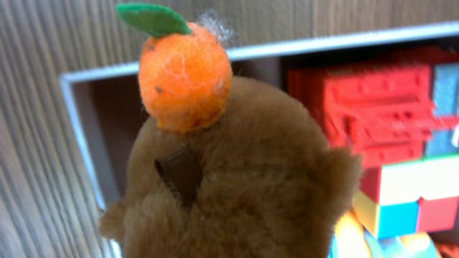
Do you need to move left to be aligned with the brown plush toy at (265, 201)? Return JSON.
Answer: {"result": false}
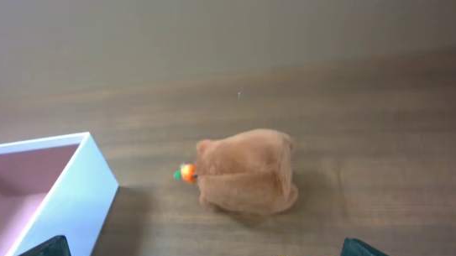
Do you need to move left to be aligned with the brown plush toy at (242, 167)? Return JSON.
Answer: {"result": false}
